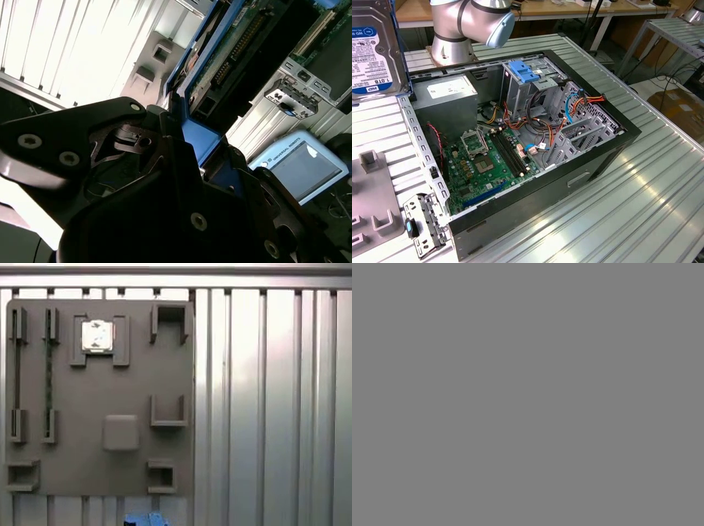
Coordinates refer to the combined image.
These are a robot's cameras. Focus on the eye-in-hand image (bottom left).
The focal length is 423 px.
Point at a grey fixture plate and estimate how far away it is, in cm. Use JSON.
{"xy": [100, 392], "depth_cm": 46.7}
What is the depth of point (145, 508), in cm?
47.9
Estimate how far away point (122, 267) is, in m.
0.471
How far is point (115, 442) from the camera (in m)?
0.332
